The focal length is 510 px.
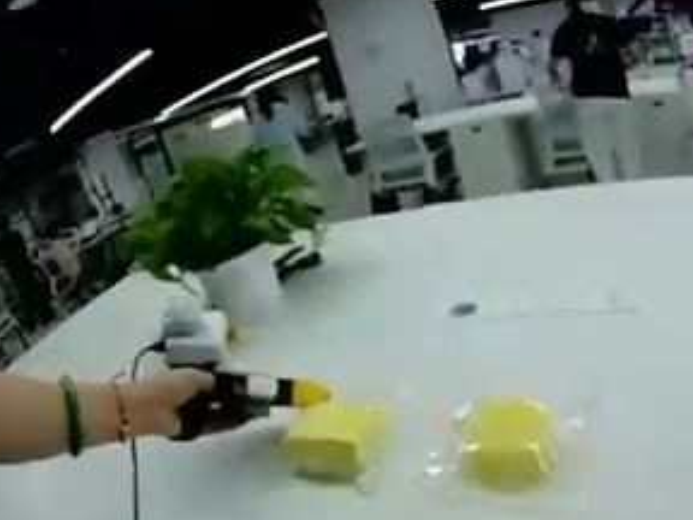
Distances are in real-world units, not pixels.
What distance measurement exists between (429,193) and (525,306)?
3.092 m

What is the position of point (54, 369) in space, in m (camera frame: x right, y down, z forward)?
(-0.845, 0.267, 1.256)

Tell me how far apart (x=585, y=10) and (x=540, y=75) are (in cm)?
314.4

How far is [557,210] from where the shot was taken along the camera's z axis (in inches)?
39.27

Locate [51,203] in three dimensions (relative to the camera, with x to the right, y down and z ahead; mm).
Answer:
(-3462, -791, 5238)

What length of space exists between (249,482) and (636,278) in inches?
22.49

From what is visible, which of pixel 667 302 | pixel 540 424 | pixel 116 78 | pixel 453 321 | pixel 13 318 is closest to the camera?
pixel 540 424

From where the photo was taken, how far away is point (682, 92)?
255.1cm

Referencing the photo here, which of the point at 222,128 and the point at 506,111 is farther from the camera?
the point at 222,128

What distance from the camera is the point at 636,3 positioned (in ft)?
16.216

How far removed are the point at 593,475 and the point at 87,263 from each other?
585.9 cm

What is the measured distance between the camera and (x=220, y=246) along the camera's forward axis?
0.905 meters

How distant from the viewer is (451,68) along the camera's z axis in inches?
235.59

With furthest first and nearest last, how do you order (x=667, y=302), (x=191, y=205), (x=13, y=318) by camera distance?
1. (x=13, y=318)
2. (x=191, y=205)
3. (x=667, y=302)

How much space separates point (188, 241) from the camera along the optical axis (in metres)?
0.902

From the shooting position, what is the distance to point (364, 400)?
22.95 inches

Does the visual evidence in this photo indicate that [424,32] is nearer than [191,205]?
No

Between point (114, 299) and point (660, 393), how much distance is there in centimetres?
180.3

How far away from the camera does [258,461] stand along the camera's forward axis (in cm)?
54.0

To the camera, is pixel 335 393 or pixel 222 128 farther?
pixel 222 128

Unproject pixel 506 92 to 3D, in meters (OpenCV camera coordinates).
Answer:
(1.795, -2.031, 5.580)

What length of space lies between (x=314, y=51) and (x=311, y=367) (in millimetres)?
5767

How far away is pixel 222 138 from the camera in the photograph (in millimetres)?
5795
